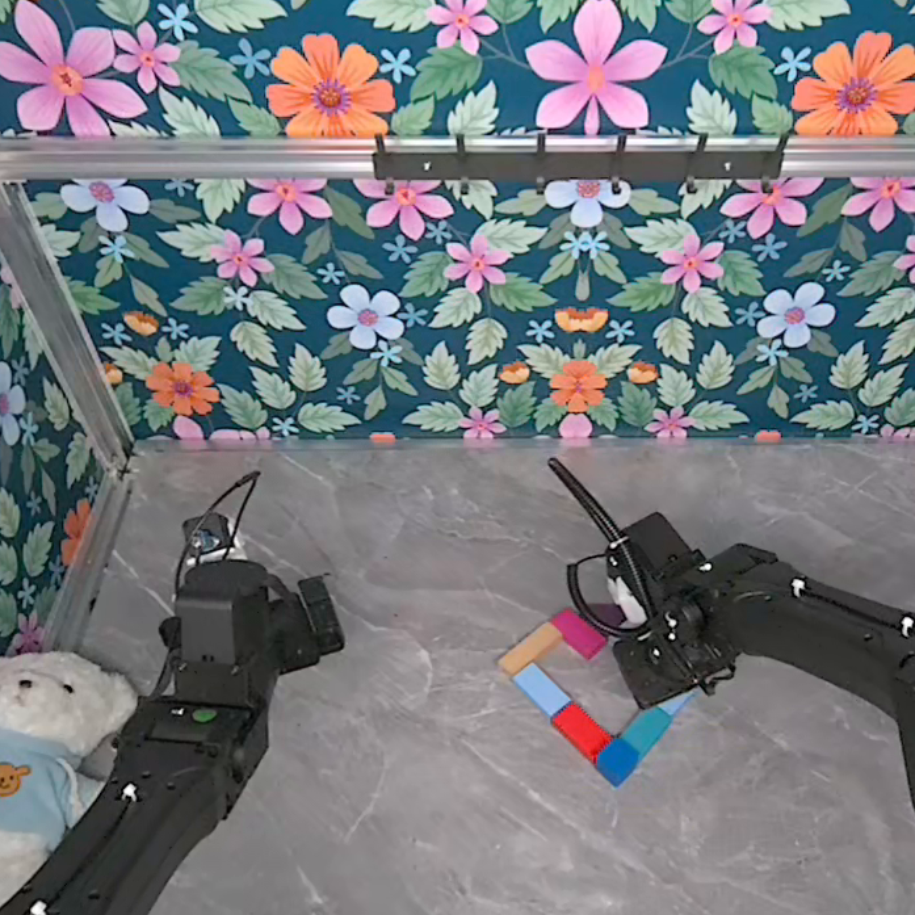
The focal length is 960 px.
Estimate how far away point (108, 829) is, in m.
0.53
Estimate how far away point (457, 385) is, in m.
1.19
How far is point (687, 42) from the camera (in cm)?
87.8
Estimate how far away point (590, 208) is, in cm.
101.2
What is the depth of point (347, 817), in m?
0.92
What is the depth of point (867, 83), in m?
0.91
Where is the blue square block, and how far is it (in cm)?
(617, 758), 94.6 cm
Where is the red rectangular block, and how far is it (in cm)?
(578, 727), 97.9 cm
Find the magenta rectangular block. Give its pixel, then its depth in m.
(575, 630), 1.029 m
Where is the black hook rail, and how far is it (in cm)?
(397, 155), 93.5 cm
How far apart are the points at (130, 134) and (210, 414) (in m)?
0.38
